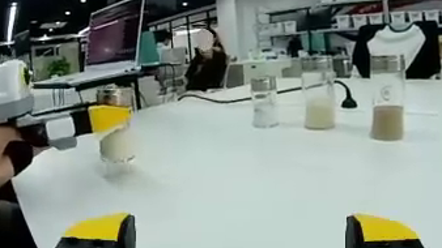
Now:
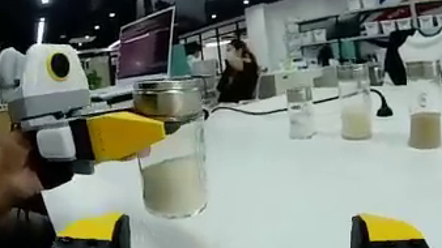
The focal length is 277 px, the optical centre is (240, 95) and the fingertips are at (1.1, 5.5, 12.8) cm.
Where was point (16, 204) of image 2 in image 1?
out of view
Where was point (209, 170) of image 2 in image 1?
[174, 157]
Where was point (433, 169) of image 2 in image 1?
[397, 160]
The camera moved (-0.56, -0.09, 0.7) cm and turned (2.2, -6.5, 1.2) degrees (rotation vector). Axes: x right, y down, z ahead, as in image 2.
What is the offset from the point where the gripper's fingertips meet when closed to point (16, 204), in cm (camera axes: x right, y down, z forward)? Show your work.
Match in image 1: out of view, so can't triangulate
Depth ≈ 18.5 cm
Right of the camera ≈ -21.5 cm
Down from the camera ≈ 10.5 cm
From the fingertips = (right, down, depth) - fingertips = (-21.5, 10.5, 18.5) - (1.1, 5.5, 12.8) = (-22.6, 5.0, 5.7) cm
Is that point where the fingertips would close? no
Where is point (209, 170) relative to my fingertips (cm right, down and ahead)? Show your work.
Match in image 1: (174, 157)
Lens distortion: small
Corrected for the turn = (174, 157) rotated by (-2.2, 6.5, -1.2) degrees = (207, 168)
Parallax in x = 207 - 209 = -2 px, too small to triangulate
Depth ≈ 37.9 cm
Right of the camera ≈ -4.3 cm
Down from the camera ≈ 10.6 cm
From the fingertips = (right, down, depth) - fingertips = (-4.3, 10.6, 37.9) - (1.1, 5.5, 12.8) = (-5.4, 5.1, 25.1) cm
Is that point where the fingertips would close? no
